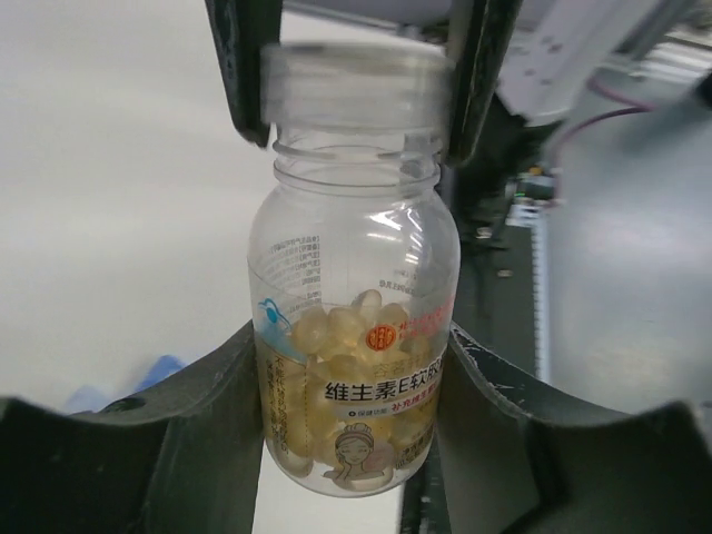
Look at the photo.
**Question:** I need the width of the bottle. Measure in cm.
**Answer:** 5.0

